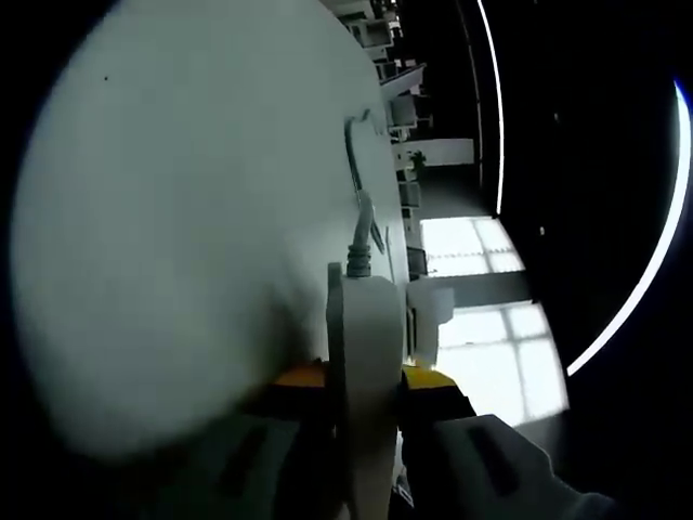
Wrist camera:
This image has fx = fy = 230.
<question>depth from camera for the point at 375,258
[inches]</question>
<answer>13.5 inches.</answer>
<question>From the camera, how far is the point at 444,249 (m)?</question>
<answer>3.908 metres.</answer>
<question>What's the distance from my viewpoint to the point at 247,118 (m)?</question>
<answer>0.075 metres.</answer>
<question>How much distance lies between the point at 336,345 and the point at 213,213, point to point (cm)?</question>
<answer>6.7 centimetres.</answer>
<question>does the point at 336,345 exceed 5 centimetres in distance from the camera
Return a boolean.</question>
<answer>True</answer>
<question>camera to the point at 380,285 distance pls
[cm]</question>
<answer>9.3 centimetres.</answer>
